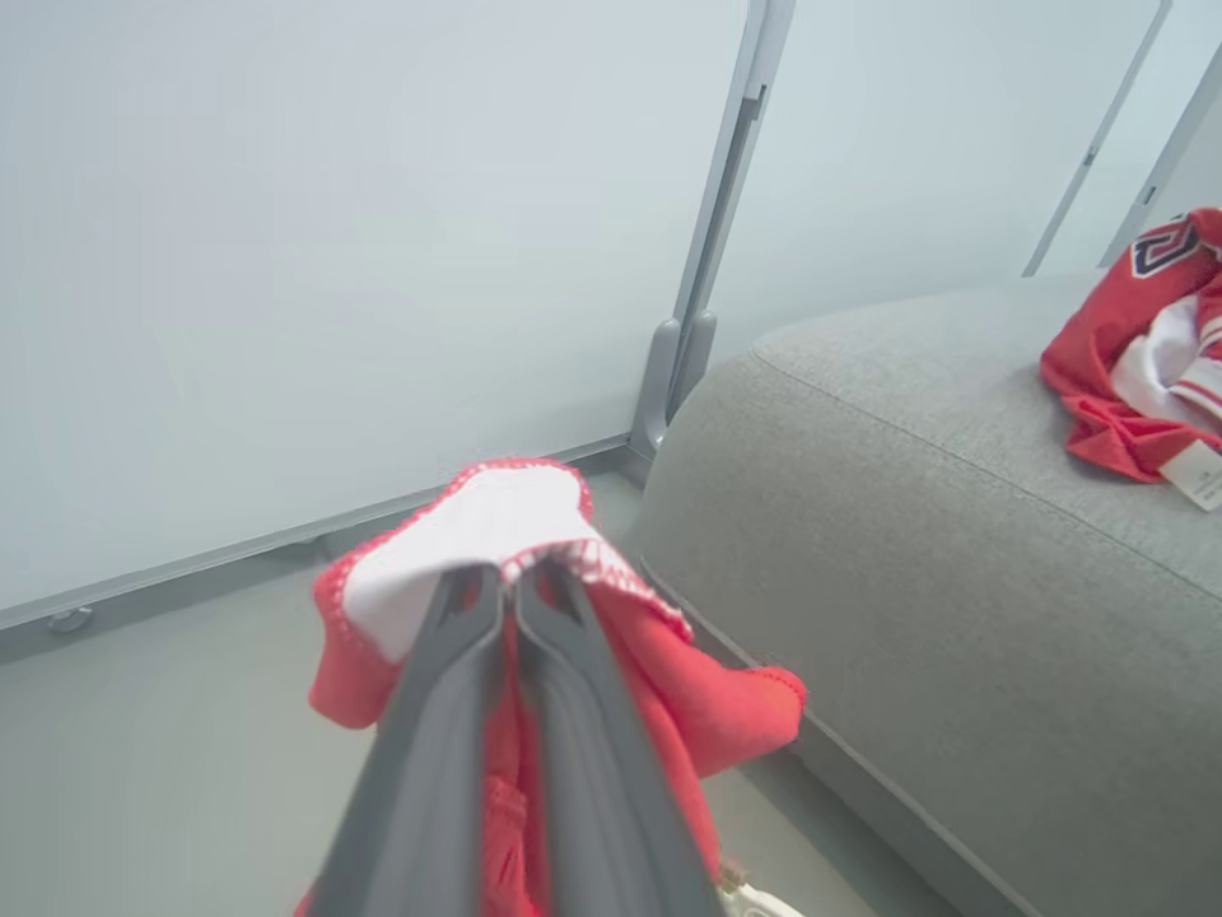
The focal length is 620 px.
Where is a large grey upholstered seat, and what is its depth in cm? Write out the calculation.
Pixel: (912, 613)
Endpoints: (849, 807), (1178, 493)
Size in the image = sqrt((1178 - 849)**2 + (807 - 493)**2) = 455 px
Physical size ~ 29.9 cm
Depth = focal length * physical size / size in the image = 620 * 29.9 / 455 = 40.7 cm
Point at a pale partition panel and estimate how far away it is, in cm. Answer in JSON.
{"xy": [211, 279], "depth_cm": 47.1}
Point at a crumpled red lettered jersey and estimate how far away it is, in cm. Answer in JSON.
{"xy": [1206, 319], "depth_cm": 32.0}
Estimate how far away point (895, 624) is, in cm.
39.2
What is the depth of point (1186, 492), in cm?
31.4
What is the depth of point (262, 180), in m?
0.454
